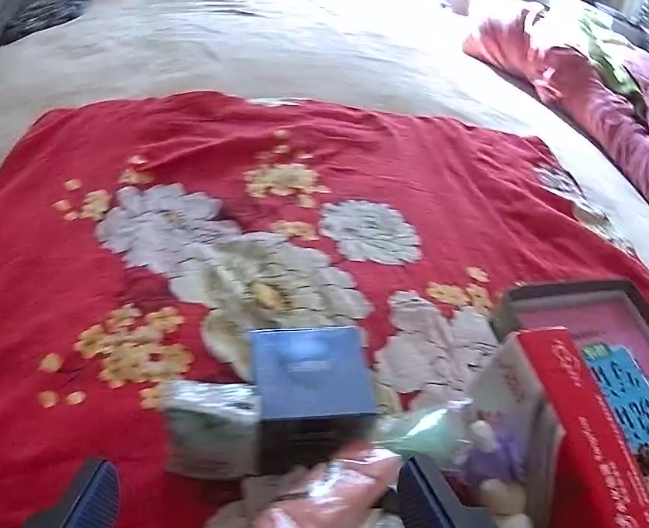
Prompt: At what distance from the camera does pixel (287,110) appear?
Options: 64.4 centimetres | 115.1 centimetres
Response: 64.4 centimetres

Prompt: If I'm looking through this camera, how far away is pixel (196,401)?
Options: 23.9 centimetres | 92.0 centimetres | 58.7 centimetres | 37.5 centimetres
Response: 23.9 centimetres

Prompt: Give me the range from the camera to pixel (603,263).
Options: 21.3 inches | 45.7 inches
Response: 21.3 inches

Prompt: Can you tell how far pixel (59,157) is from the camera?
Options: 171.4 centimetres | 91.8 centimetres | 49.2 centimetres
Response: 49.2 centimetres

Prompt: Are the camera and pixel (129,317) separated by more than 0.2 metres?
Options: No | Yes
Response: Yes

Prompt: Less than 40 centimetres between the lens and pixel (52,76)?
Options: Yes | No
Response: No

